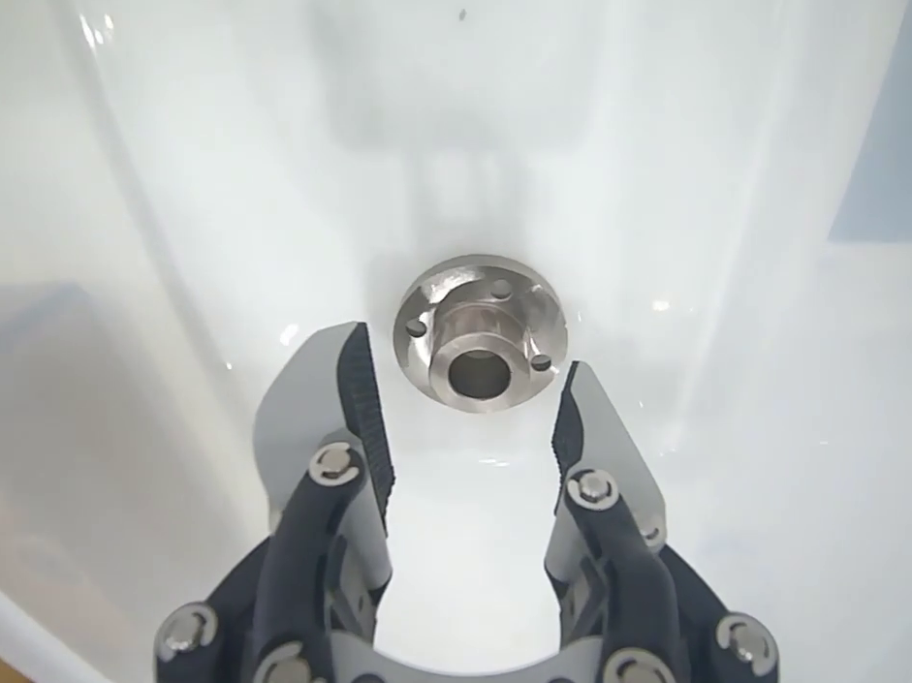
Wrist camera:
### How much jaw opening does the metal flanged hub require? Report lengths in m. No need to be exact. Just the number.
0.05

